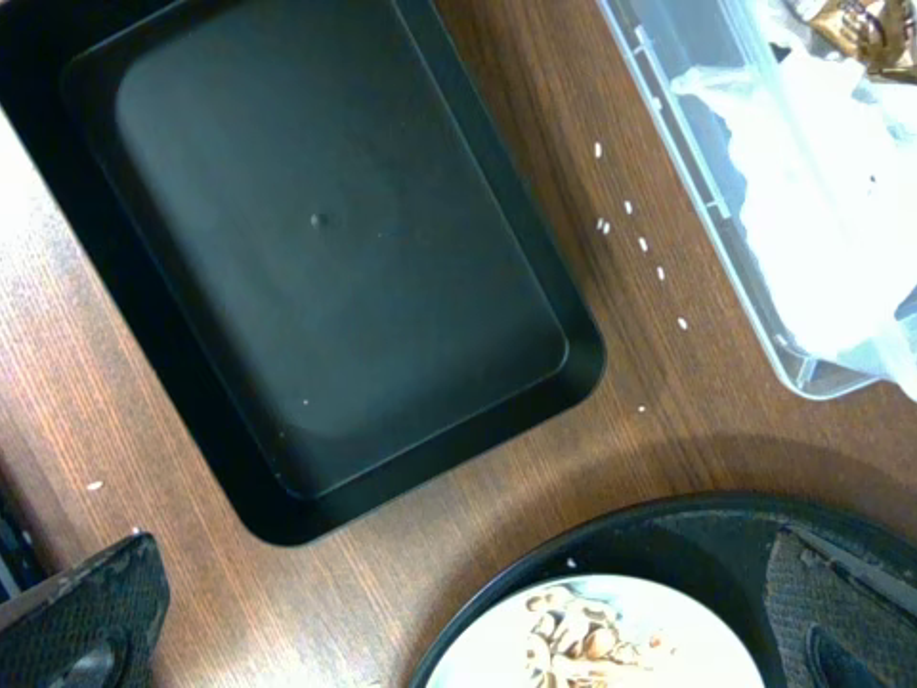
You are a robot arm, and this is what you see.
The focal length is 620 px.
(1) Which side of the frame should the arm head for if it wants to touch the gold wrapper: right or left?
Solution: right
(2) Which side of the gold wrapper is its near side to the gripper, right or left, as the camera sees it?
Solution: left
